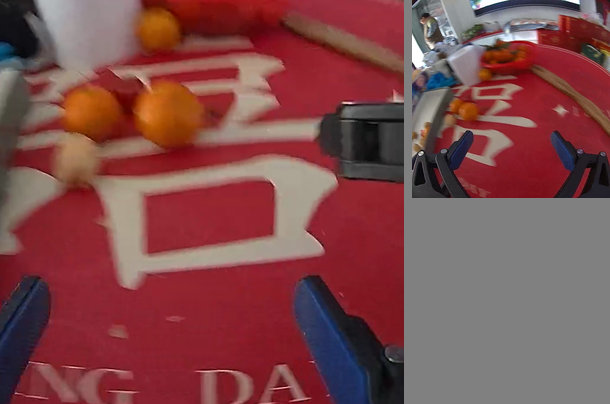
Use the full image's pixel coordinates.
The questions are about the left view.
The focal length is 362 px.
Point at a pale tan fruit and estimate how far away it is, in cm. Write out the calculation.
Location: (78, 160)
Endpoints: (74, 187), (79, 134)
Size in pixels = √((79 − 74)² + (187 − 134)²) = 53 px
Actual size ≈ 2.8 cm
Depth = focal length × actual size / size in pixels = 362 × 2.8 / 53 = 19.1 cm
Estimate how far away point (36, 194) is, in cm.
19.7
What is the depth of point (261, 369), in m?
0.13
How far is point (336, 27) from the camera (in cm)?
31.2
